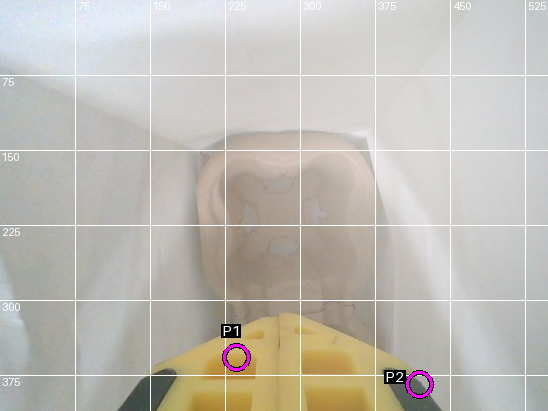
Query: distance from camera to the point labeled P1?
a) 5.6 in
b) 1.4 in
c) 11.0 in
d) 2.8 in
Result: d)
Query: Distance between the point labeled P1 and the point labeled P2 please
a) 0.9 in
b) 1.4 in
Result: b)
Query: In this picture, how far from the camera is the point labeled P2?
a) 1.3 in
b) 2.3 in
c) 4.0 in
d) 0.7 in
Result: b)
